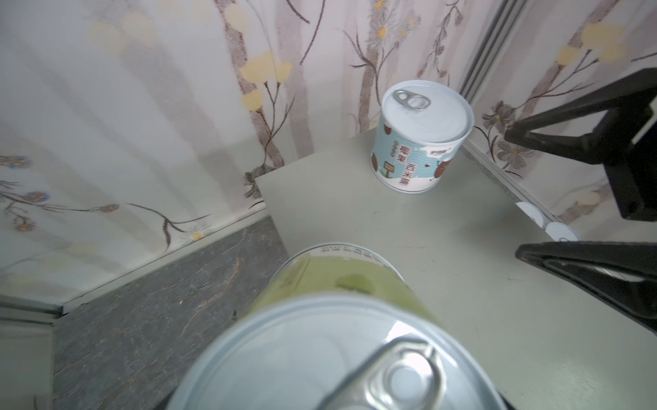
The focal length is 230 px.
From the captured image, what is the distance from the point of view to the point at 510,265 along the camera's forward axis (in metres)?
0.191

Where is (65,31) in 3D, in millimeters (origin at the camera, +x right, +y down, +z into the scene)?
(-298, -175, 253)

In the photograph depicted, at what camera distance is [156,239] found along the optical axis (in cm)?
52.2

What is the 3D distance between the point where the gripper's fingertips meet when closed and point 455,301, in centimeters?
12.6

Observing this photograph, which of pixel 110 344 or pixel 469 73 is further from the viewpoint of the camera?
pixel 469 73

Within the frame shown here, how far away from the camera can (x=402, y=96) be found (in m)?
0.199

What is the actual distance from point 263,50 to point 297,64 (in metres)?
0.064

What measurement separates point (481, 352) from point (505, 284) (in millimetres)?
55

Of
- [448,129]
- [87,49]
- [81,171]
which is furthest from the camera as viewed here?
[81,171]

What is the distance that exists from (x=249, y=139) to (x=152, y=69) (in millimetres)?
183

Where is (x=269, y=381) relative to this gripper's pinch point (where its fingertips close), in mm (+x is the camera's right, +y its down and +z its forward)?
(-16, -9, -36)

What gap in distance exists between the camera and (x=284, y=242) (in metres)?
0.195

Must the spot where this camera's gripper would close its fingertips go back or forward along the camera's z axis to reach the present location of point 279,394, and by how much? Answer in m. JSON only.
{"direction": "back", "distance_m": 0.036}

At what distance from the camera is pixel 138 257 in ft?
1.733

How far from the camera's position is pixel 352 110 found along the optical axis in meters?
0.567

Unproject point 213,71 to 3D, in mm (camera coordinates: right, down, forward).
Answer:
(-190, -190, 355)

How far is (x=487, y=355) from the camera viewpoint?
0.523ft

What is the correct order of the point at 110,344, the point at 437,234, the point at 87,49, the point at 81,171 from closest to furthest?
the point at 437,234
the point at 87,49
the point at 81,171
the point at 110,344

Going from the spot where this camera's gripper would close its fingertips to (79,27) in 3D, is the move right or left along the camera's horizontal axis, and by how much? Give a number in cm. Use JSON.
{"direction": "left", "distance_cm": 28.5}

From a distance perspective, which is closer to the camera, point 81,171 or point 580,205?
point 81,171

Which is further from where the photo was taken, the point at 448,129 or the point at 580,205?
the point at 580,205

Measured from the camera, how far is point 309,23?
14.89 inches

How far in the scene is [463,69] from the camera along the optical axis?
2.243 feet

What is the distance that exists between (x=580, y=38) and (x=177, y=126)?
2.716ft

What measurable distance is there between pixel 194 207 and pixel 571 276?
0.597 meters

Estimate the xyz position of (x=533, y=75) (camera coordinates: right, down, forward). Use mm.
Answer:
(510, -307, 591)

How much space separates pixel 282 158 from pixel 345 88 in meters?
0.207
